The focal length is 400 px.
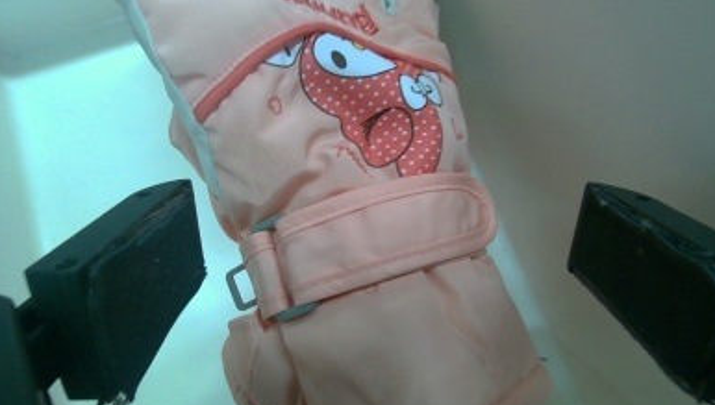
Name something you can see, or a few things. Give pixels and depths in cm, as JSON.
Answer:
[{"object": "peach-pink padded glove", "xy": [356, 215], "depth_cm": 9.5}]

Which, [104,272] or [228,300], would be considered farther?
[228,300]

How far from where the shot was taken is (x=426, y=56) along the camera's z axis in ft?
0.411

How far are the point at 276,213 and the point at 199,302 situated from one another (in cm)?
9.9

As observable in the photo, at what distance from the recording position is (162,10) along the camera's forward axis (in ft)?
0.330

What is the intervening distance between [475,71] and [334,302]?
125 millimetres

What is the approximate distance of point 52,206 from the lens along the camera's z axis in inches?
7.26

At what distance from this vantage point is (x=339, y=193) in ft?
0.326

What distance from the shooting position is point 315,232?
9.5 centimetres

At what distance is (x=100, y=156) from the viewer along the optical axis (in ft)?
0.626

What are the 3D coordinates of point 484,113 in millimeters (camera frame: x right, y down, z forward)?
(56, -39, 178)

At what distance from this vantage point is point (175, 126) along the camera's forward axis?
0.110m

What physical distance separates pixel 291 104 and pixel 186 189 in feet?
0.108

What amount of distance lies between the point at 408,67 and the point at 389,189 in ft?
0.129

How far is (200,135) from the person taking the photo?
10.1 cm

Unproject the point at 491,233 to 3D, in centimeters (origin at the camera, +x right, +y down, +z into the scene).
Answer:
(3.9, 0.9, 11.6)

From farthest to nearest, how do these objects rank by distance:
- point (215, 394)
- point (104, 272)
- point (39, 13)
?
point (39, 13), point (215, 394), point (104, 272)

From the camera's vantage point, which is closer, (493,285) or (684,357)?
(684,357)
